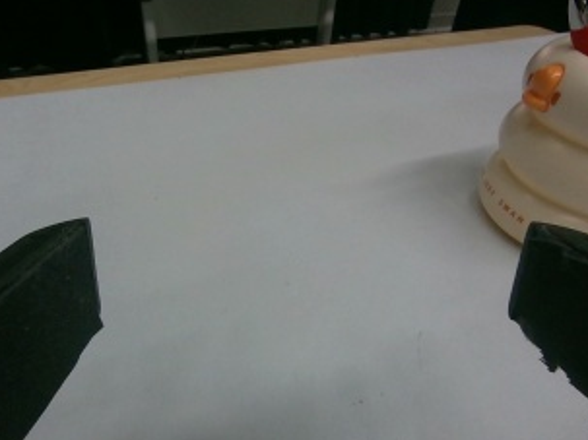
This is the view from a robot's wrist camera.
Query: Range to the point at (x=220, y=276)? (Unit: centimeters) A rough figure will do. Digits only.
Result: 21
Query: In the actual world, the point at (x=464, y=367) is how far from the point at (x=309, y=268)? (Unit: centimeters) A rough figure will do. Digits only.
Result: 8
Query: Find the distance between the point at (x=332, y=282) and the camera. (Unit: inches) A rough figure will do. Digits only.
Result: 9
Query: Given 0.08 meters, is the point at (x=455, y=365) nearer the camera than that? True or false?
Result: False
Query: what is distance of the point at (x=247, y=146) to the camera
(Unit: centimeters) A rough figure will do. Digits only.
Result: 31
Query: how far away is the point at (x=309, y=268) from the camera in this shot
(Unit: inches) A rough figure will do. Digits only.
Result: 9
